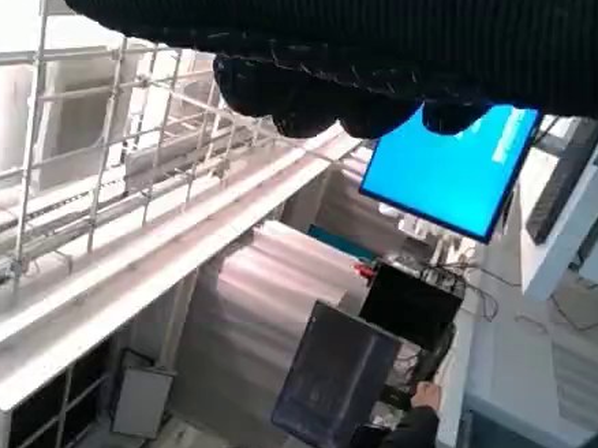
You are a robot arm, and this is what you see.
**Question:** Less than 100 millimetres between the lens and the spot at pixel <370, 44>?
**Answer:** Yes

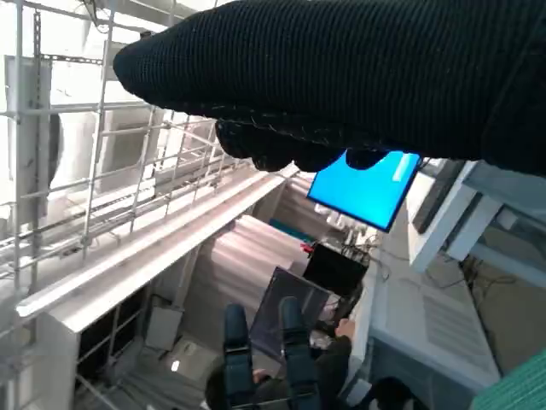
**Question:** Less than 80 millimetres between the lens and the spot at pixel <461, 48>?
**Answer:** Yes

